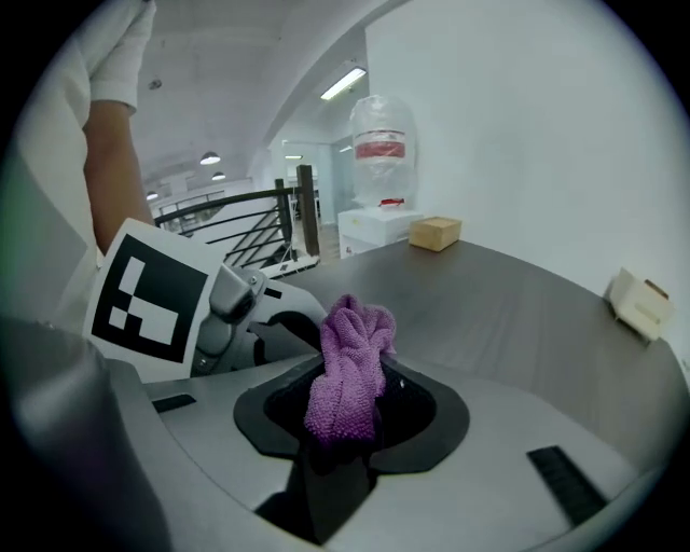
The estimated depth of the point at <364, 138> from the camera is 19.8in.
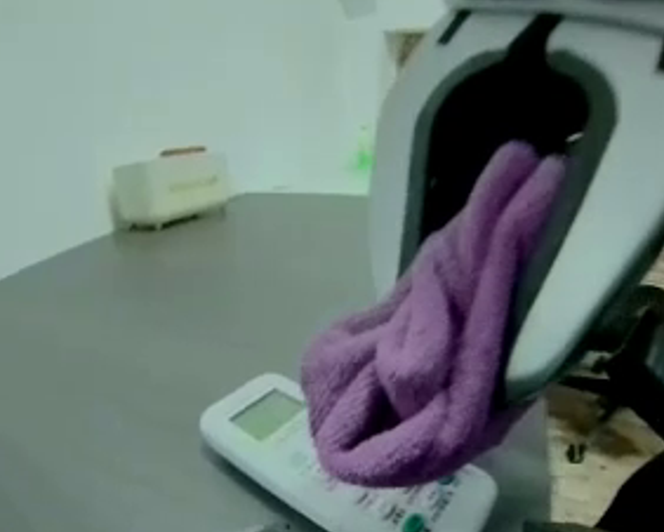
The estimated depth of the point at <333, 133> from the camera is 56.3in.
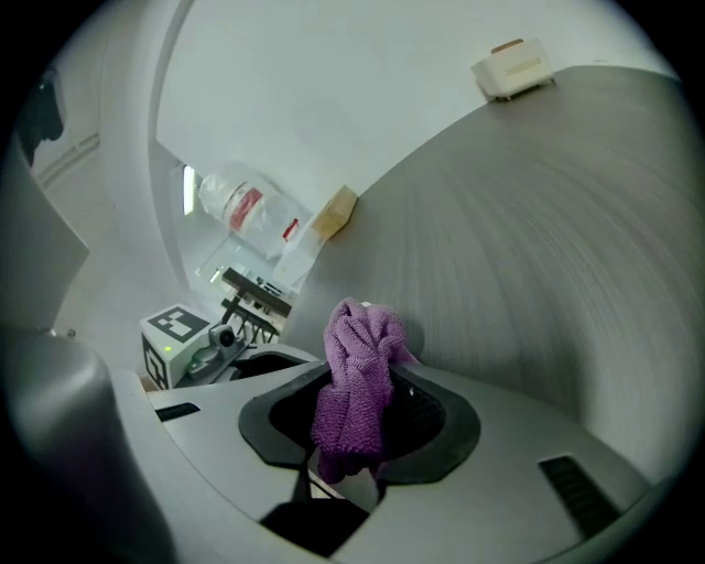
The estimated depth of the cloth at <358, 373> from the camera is 3.2in.
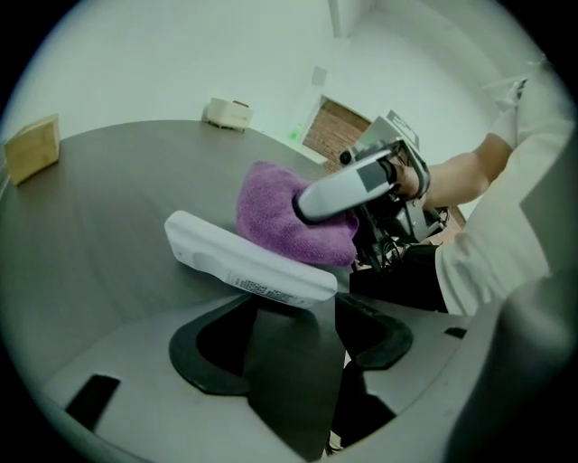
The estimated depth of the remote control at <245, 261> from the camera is 3.2in.
